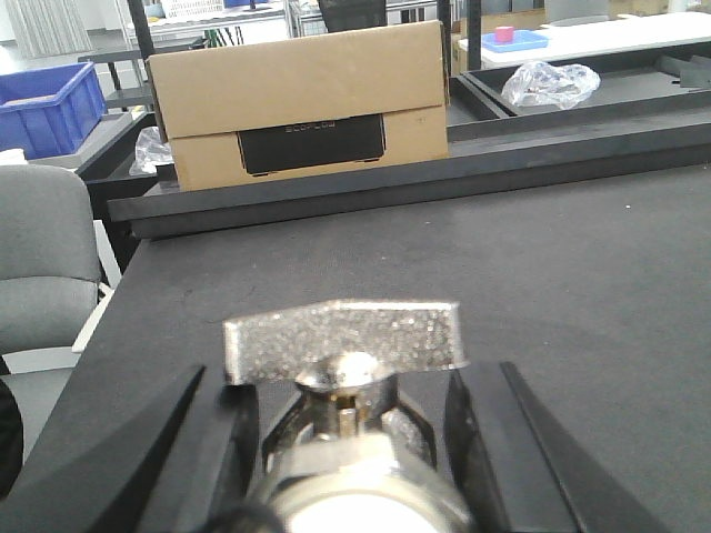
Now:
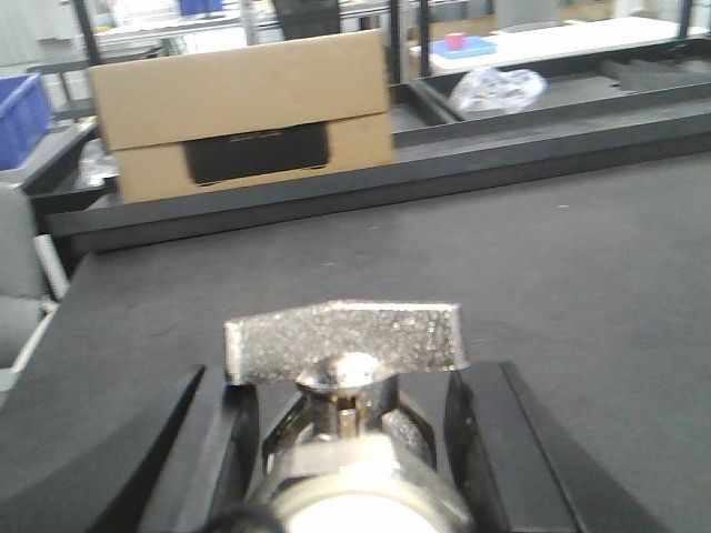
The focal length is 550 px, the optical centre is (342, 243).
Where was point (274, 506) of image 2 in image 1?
on the gripper
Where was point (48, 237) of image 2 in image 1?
[103, 222]
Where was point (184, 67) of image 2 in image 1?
[240, 57]
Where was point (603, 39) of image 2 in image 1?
[660, 34]
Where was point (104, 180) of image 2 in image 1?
[156, 168]
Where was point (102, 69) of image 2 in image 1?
[160, 58]
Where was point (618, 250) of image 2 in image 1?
[687, 253]
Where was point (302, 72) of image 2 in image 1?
[361, 63]
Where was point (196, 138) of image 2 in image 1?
[251, 128]
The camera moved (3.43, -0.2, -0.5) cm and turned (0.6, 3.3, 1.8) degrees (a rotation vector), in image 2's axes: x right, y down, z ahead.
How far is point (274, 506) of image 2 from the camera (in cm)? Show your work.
Match in image 1: it moves with the camera, so can't triangulate
Depth: about 7.8 cm
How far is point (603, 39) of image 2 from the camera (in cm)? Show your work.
Match in image 1: (660, 34)
Lens distortion: small
Without the rotation = (660, 34) rotated by (-0.6, -3.3, -1.8) degrees = (612, 38)
Disparity in x = 612 - 603 = 9 px, too small to triangulate
Depth: about 241.5 cm
